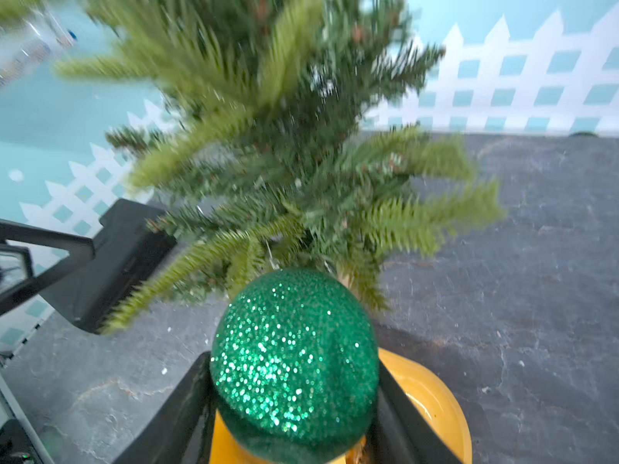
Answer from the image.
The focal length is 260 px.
From where the picture was taken, the spot at (573, 289) is about 32.6 centimeters away.
From where the picture was taken, the spot at (359, 248) is about 15.3 centimeters away.
From where the picture was taken, the spot at (558, 195) is about 39.6 centimeters away.
From where the picture was taken, the spot at (373, 231) is about 14.4 centimeters away.
From where the picture was taken, the spot at (64, 163) is about 54.6 centimeters away.
